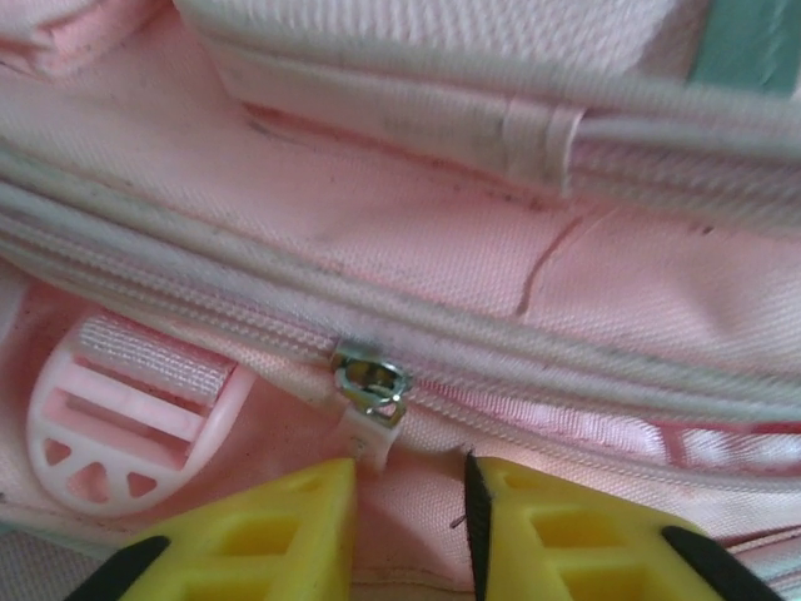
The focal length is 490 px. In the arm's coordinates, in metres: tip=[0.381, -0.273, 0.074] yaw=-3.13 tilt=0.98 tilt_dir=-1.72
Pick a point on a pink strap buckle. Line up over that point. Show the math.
Pink strap buckle: pixel (114, 420)
Going straight down, the gripper lands at: (412, 481)
Offset right in the picture ~ -0.056 m
Offset up in the picture ~ 0.009 m
Picture right, in the arm's axes = (cos(yaw), sin(yaw)) = (cos(-3.13), sin(-3.13)) = (-1.000, -0.012)
Picture up, in the arm's axes = (-sin(yaw), cos(yaw)) = (0.012, -1.000)
Move = offset right * picture right + offset up * picture up = -0.056 * (-1.000, -0.012) + 0.009 * (0.012, -1.000) = (0.056, -0.008) m
New position = tip + move = (0.381, -0.273) + (0.056, -0.008) = (0.437, -0.281) m
Distance to move = sqrt(0.056**2 + (-0.008)**2) = 0.057 m
Lined up already (within 0.02 m)? 0.057 >= 0.02, so no
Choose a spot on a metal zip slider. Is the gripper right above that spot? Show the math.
Metal zip slider: pixel (372, 380)
Going straight down, the gripper lands at: (412, 481)
Offset right in the picture ~ -0.011 m
Offset up in the picture ~ 0.013 m
Picture right, in the arm's axes = (cos(yaw), sin(yaw)) = (cos(-3.13), sin(-3.13)) = (-1.000, -0.012)
Picture up, in the arm's axes = (-sin(yaw), cos(yaw)) = (0.012, -1.000)
Move = offset right * picture right + offset up * picture up = -0.011 * (-1.000, -0.012) + 0.013 * (0.012, -1.000) = (0.011, -0.013) m
New position = tip + move = (0.381, -0.273) + (0.011, -0.013) = (0.392, -0.286) m
Distance to move = sqrt(0.011**2 + (-0.013)**2) = 0.017 m
Lined up (within 0.02 m)? 0.017 < 0.02, so yes
